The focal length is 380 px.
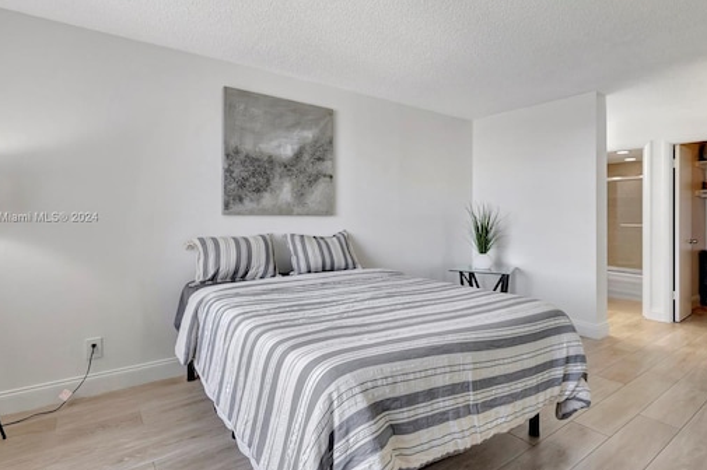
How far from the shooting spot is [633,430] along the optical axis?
2064 mm

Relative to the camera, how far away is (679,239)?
419 cm

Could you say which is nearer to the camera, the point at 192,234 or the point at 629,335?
the point at 192,234

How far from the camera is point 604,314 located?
3702 millimetres

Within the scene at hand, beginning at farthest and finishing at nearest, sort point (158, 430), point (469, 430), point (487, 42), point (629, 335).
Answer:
point (629, 335)
point (487, 42)
point (158, 430)
point (469, 430)

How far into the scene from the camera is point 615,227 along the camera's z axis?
20.5 ft

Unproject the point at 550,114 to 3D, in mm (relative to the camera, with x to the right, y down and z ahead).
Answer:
(2082, -1279, 3890)

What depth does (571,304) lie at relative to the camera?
379 cm

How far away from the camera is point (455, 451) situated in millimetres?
1428

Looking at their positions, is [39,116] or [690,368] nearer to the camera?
[39,116]

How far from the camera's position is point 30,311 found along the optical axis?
7.95 ft

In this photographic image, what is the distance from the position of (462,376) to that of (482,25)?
2.10 m

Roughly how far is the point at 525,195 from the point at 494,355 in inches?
120

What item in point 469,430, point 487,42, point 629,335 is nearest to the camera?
point 469,430

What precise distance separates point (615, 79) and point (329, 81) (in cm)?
248

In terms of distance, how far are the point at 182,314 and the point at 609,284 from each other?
6.13 m

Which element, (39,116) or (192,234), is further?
(192,234)

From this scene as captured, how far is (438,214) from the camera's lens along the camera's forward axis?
4.42 meters

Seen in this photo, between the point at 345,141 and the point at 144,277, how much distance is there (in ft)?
6.70

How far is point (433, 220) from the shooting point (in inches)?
172

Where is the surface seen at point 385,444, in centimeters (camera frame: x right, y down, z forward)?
(10, 65, 122)

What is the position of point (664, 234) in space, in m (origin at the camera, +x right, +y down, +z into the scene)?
(3.53, -0.01, 4.21)

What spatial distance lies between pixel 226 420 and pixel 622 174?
7032 mm
